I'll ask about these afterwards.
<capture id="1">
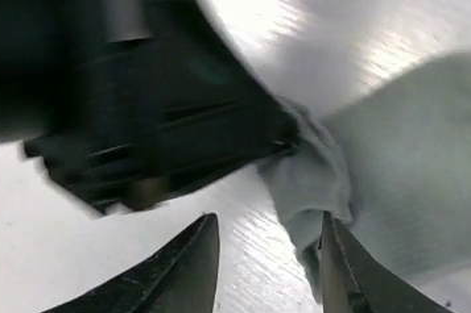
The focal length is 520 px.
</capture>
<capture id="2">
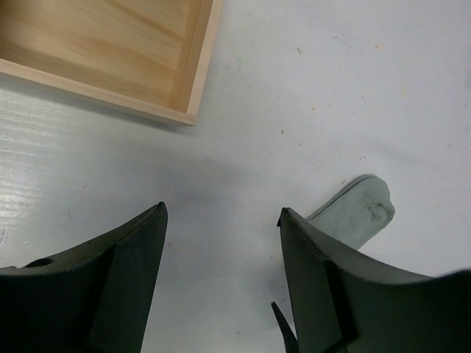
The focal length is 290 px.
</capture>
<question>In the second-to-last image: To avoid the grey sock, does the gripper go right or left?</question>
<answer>left</answer>
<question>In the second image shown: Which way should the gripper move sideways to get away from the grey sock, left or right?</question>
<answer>left</answer>
